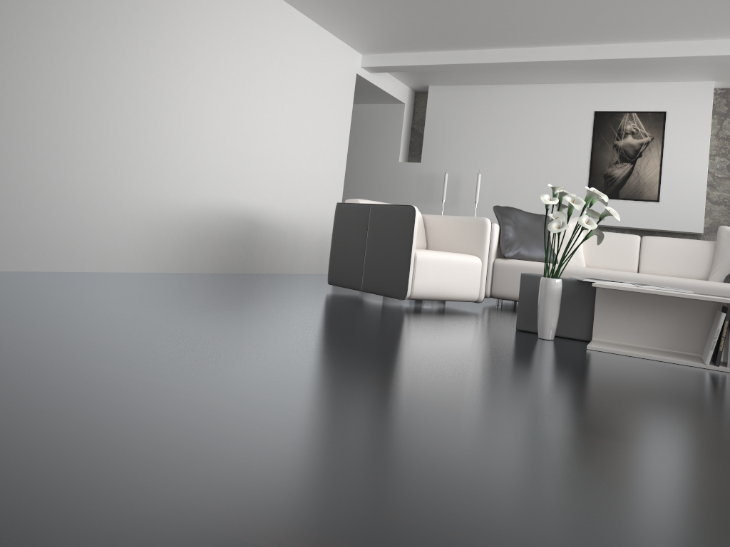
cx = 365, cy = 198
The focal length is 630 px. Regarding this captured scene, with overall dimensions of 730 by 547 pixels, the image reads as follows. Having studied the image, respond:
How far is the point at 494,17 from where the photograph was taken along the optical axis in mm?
5586

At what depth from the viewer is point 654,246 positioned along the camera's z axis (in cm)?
514

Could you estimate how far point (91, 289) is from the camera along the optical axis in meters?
3.17

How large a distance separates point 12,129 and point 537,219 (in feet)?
12.9

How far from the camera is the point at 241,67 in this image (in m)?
5.27

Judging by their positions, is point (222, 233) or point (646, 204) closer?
point (222, 233)

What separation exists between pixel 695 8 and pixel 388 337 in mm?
3989

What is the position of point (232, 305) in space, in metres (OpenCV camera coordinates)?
(-0.67, 0.54, 3.17)

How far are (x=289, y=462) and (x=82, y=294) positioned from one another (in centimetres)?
221

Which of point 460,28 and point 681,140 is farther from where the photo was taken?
point 681,140

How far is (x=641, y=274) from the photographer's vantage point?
15.1 ft

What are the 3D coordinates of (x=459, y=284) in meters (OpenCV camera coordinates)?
(0.64, 0.59, 4.27)

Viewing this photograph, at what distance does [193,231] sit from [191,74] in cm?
120

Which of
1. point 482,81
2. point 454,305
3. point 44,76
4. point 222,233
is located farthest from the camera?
point 482,81

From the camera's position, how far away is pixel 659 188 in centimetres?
681

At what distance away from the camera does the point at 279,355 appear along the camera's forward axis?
201 centimetres

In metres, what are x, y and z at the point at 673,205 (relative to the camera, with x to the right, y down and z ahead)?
(3.31, 0.08, 6.73)

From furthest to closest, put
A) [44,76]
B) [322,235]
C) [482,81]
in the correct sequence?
[482,81]
[322,235]
[44,76]

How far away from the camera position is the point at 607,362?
8.62 ft

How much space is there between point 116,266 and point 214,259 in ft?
3.27

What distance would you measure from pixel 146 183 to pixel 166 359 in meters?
2.89

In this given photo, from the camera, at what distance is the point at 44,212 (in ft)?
12.3

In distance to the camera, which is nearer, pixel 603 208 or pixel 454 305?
pixel 454 305
